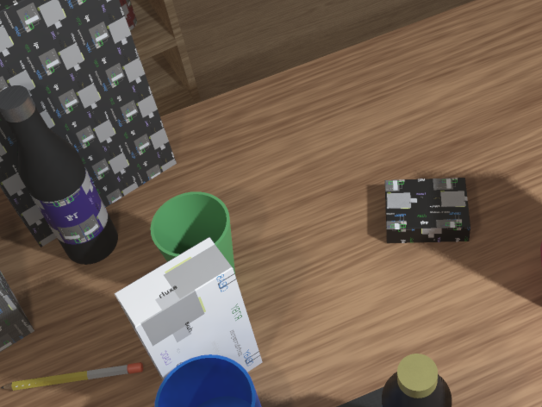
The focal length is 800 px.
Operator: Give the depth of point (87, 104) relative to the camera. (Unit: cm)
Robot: The distance between the lens and point (87, 104) is 82.6 centimeters.
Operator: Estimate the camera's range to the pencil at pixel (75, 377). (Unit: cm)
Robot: In this image, the depth of the pencil at pixel (75, 377) is roughly 80.1 centimeters.
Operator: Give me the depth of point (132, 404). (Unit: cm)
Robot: Judging by eye, point (132, 404) is 78.5 centimeters from the camera.
